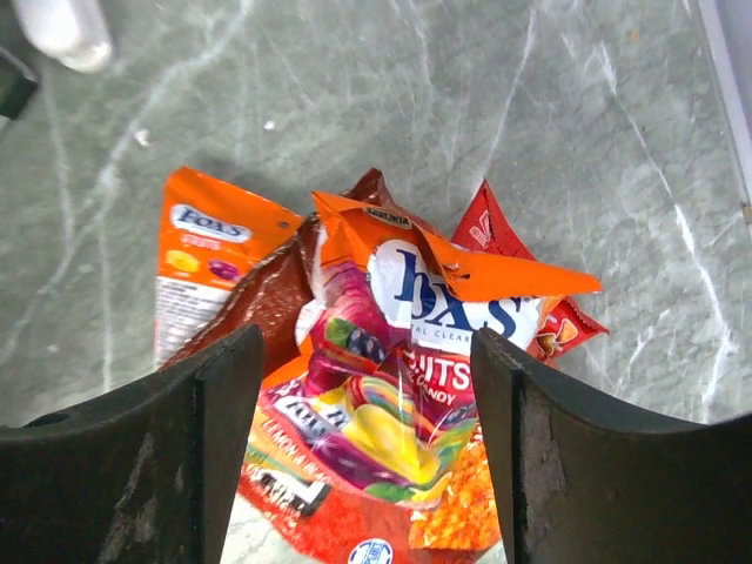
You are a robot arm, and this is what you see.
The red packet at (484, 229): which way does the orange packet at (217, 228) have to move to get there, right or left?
Right
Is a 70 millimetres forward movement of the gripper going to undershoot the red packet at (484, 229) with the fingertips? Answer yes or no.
Yes
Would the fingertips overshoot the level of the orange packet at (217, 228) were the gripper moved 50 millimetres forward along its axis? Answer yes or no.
No
